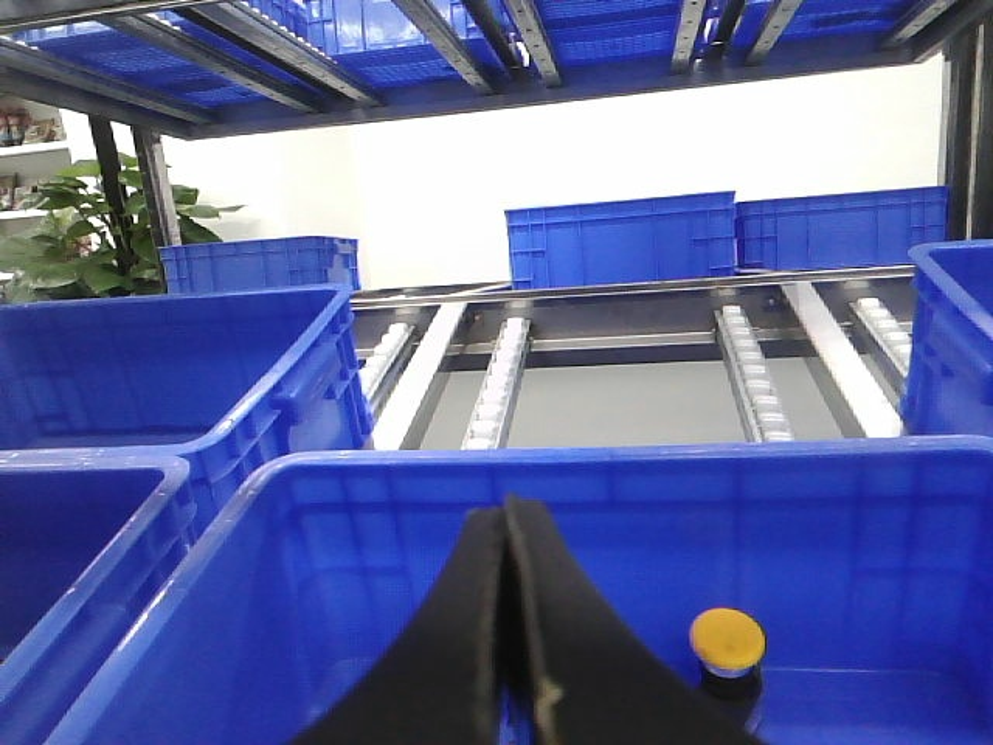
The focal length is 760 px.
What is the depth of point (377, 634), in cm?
51.7
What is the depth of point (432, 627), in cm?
8.0
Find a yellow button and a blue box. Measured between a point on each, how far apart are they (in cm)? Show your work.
Yellow button: at (725, 635), depth ≈ 41.5 cm
Blue box: at (671, 236), depth ≈ 144.8 cm
Gap in the image plane ≈ 43.1 cm
Depth gap = 144.8 − 41.5 = 103.3 cm
Total distance = √(gap in the image plane² + depth gap²) = √(43.1² + 103.3²) = 111.9 cm
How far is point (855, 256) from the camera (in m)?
1.728
